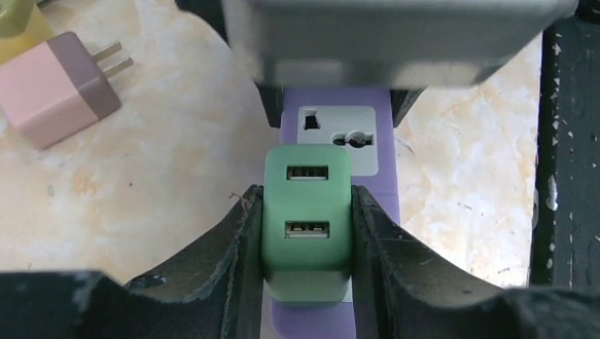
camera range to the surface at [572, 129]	228mm
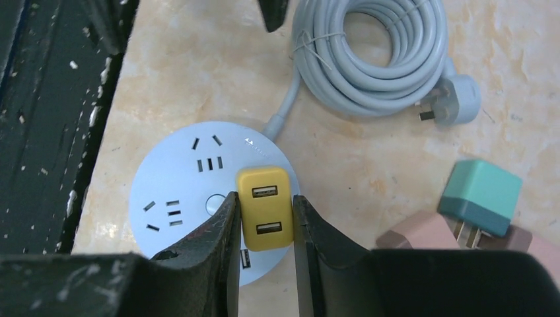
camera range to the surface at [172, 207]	177mm
